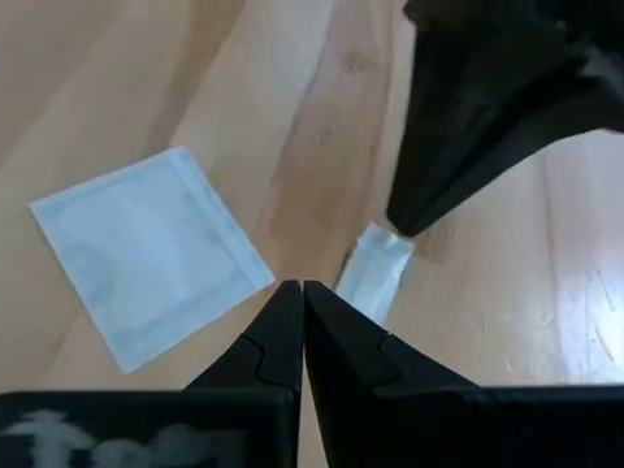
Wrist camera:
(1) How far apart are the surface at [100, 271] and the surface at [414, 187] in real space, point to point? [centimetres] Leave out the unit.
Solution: 10.9
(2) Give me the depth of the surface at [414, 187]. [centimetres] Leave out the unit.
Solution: 15.1
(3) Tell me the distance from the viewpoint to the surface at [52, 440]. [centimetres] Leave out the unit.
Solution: 3.4
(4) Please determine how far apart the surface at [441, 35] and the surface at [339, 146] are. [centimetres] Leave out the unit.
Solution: 6.5
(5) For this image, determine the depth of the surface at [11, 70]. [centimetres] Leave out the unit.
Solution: 14.8
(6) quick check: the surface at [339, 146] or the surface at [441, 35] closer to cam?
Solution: surface at [441, 35]
